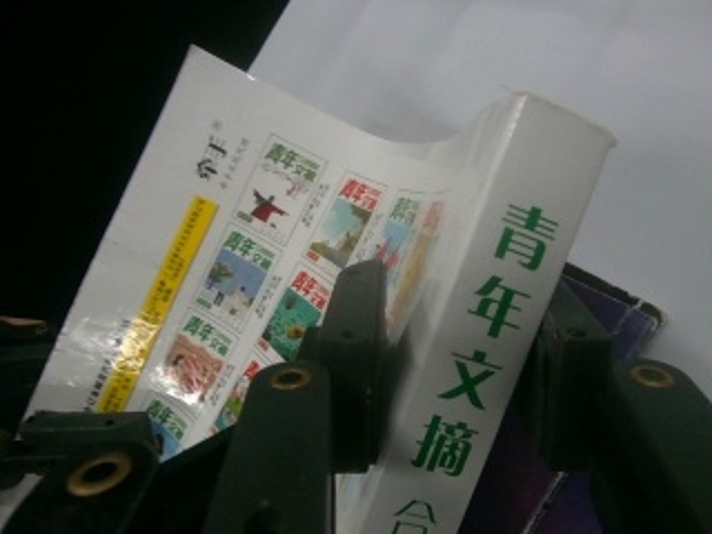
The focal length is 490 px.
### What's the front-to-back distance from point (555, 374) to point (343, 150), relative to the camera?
around 94 millimetres

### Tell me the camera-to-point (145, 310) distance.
around 191 millimetres

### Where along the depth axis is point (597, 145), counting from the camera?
around 67 millimetres

